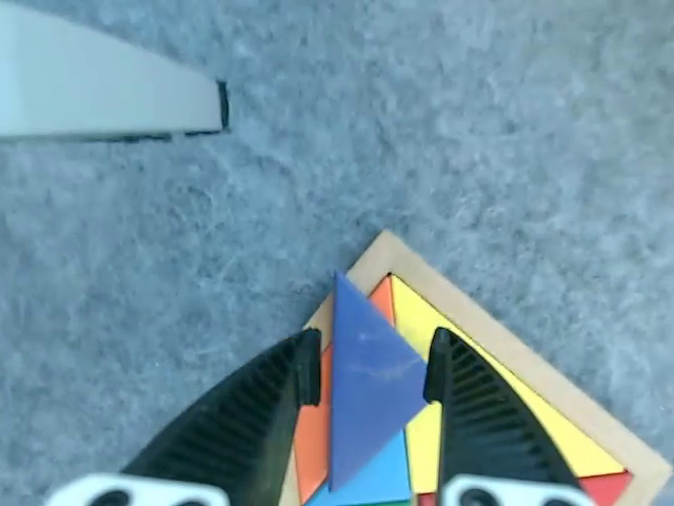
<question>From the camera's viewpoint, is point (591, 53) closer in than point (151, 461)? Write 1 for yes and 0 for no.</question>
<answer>0</answer>
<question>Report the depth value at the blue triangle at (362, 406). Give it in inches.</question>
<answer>6.5</answer>
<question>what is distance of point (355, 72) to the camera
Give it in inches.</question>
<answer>7.3</answer>
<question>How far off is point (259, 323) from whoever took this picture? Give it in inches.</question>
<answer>6.8</answer>
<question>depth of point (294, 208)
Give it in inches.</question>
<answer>7.0</answer>
